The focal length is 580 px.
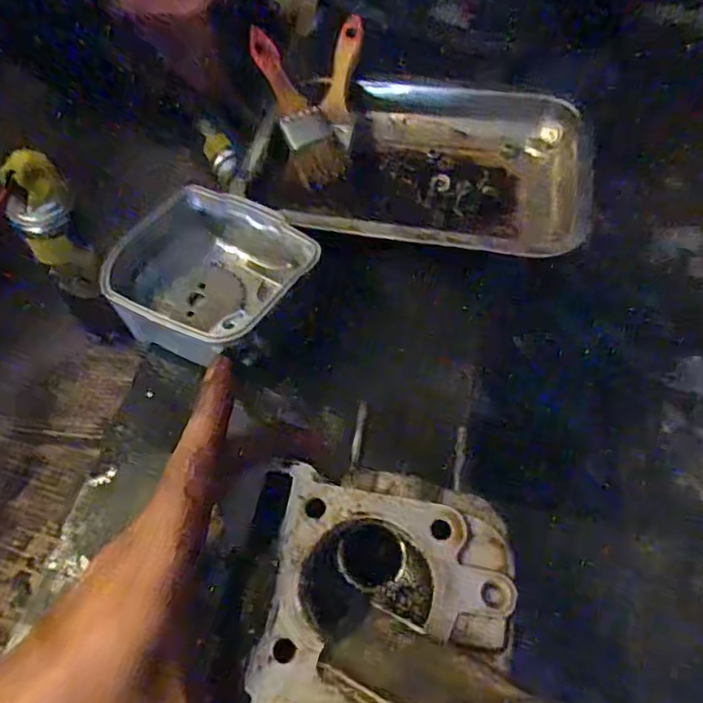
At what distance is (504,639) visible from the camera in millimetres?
207

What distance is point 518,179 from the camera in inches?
18.59

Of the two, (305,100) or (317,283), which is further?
(305,100)

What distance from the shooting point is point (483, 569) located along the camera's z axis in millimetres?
220

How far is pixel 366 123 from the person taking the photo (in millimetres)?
511

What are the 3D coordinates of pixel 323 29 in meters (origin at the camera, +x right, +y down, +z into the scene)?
(-0.023, -0.273, 0.495)

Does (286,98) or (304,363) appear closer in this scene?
(304,363)

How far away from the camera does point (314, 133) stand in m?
0.47

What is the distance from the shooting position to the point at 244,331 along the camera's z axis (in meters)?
0.34

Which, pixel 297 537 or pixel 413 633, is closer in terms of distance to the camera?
pixel 413 633

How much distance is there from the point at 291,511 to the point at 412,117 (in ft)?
1.30

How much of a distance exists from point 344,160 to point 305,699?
0.38m

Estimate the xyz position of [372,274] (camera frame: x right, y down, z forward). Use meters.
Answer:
(0.013, -0.049, 0.372)

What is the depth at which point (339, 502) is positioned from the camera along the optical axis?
0.762 ft

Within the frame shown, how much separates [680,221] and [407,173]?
204 millimetres

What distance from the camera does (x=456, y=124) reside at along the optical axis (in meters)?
0.50

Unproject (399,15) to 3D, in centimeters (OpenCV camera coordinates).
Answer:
(4.2, -29.2, 50.6)

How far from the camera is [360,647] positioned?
0.19m

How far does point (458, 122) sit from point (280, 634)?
436 millimetres

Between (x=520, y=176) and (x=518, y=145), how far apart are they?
0.115 feet

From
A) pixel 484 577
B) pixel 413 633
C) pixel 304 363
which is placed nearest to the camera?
pixel 413 633

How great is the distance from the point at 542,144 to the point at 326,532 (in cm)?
39.1

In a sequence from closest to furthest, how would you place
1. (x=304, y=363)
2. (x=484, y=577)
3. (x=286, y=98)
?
(x=484, y=577) < (x=304, y=363) < (x=286, y=98)
